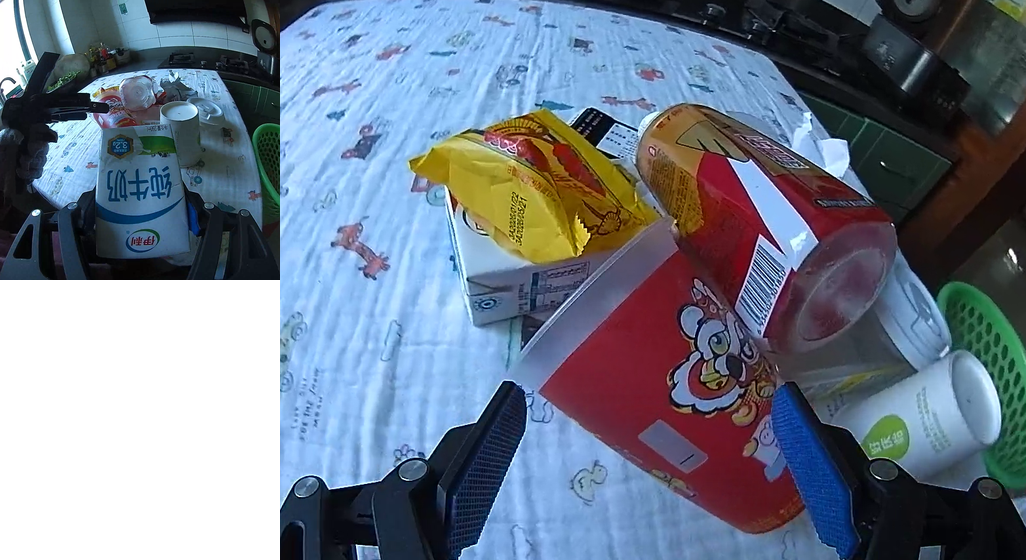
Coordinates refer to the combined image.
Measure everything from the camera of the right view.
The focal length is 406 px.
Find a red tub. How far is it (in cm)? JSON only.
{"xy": [667, 385], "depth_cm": 12.2}
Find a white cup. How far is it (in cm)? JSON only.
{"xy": [929, 417], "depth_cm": 14.6}
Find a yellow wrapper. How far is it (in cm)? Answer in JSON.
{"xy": [530, 194], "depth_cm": 13.8}
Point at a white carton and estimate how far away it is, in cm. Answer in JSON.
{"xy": [504, 279], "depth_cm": 16.4}
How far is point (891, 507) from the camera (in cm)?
6.0
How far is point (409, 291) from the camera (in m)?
0.18
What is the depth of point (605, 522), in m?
0.15
